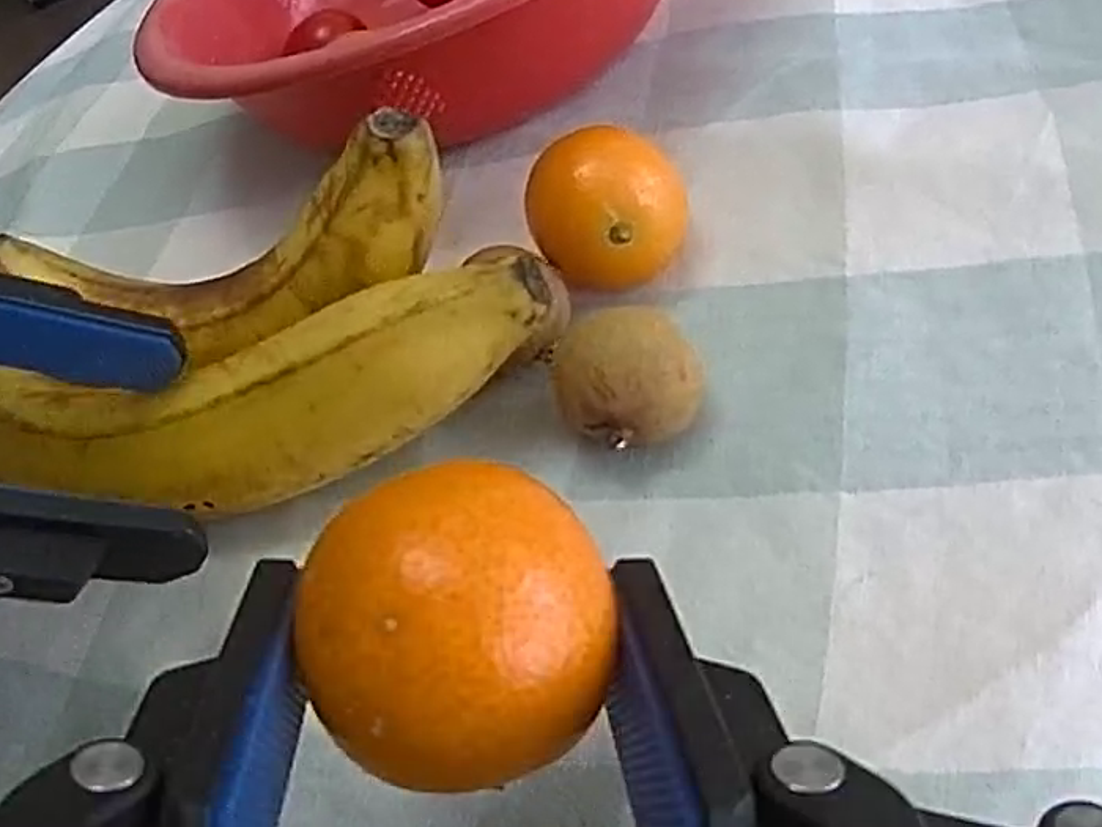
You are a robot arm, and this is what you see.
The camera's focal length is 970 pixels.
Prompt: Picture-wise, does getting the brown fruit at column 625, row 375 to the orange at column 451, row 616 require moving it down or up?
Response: down

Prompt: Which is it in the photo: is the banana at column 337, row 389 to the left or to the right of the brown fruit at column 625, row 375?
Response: left

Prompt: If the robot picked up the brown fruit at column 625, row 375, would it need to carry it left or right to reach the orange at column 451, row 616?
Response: left

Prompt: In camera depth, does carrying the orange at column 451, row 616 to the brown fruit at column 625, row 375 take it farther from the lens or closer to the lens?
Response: farther

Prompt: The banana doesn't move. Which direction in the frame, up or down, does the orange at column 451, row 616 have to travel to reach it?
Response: up

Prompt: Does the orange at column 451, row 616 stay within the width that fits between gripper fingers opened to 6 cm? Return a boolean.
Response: true

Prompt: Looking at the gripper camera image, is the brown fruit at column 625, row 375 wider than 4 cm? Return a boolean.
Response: false

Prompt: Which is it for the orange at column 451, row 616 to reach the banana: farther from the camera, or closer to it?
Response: farther

